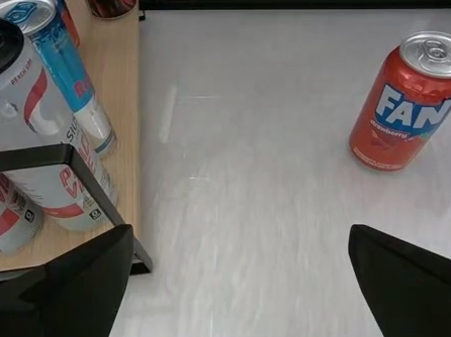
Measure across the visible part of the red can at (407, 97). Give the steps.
Real size ≈ 6.3 cm
Endpoints: (378, 74), (440, 123)
Size in pixels = √((440 − 378)² + (123 − 74)²) = 79 px
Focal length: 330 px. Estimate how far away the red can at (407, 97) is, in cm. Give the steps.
Distance = focal length × real size / size in pixels = 330 × 6.3 / 79 = 26.3 cm
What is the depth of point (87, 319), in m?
0.076
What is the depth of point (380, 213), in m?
0.310
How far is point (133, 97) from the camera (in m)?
0.351
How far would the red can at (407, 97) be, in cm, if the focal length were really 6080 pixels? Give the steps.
Distance = focal length × real size / size in pixels = 6080 × 6.3 / 79 = 484.9 cm
